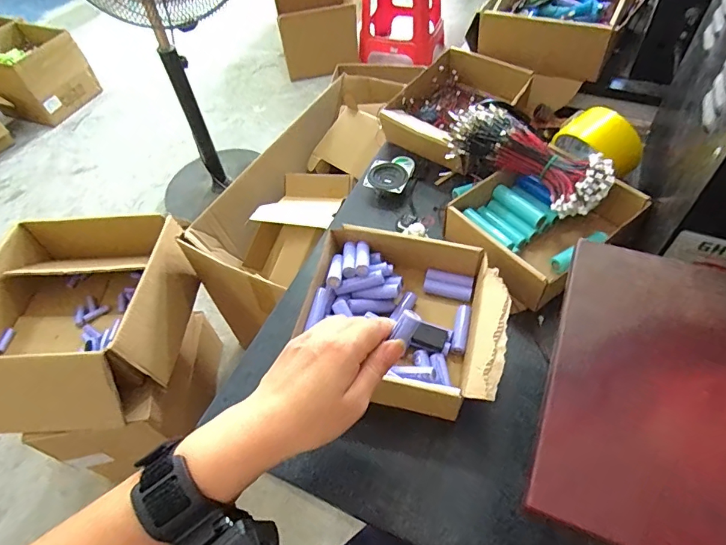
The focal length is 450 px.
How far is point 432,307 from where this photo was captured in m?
0.48

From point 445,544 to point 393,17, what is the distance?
8.521 feet

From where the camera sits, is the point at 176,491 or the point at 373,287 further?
the point at 373,287

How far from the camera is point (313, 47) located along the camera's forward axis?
243.3 cm

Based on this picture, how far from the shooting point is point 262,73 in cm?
243.9

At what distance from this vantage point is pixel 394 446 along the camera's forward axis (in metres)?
0.38

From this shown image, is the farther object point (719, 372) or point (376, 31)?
point (376, 31)

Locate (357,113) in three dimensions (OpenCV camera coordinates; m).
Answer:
(-0.014, -0.423, 1.197)

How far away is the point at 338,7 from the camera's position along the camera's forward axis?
91.97 inches

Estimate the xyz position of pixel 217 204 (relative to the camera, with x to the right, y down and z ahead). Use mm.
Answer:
(-347, -162, 1073)

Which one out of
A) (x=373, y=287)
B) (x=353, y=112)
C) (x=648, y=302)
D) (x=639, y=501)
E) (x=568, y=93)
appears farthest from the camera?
(x=353, y=112)

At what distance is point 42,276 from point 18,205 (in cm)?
125.1

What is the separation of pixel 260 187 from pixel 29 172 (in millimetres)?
1252

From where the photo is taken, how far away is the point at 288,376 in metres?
0.29

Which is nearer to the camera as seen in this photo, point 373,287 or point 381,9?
point 373,287

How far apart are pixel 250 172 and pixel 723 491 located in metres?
1.05

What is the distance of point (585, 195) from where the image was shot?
1.526ft

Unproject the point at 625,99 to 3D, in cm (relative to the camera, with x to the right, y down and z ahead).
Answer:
(36.7, -24.2, 62.7)

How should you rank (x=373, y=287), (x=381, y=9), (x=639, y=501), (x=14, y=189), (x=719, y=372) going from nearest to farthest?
(x=639, y=501) < (x=719, y=372) < (x=373, y=287) < (x=14, y=189) < (x=381, y=9)

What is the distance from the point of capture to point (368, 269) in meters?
0.45

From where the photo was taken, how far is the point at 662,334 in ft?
1.01

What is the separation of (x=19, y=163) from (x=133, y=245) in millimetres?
1237

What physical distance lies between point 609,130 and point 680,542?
0.41 meters
